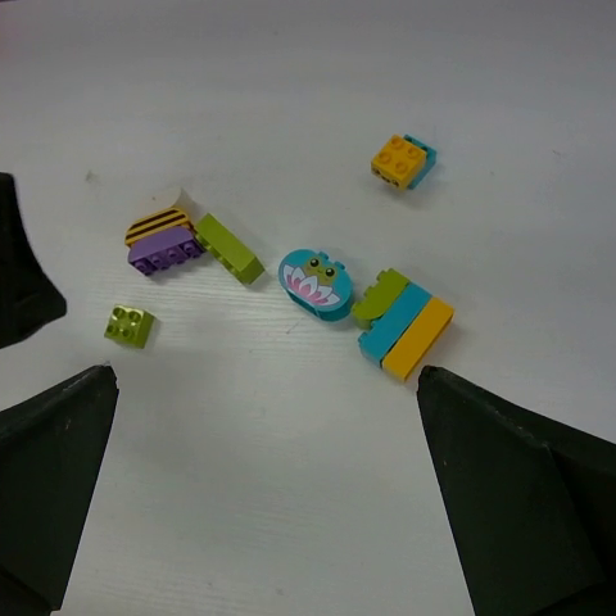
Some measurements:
To get the orange brick at pixel (403, 159) out of the picture by the shortest sideways route, do I slide it right or left? -> right
Rotating the picture 90 degrees counterclockwise, which would sit farther right, the teal oval brick at pixel (316, 284) or the orange brick at pixel (403, 159)? -> the teal oval brick
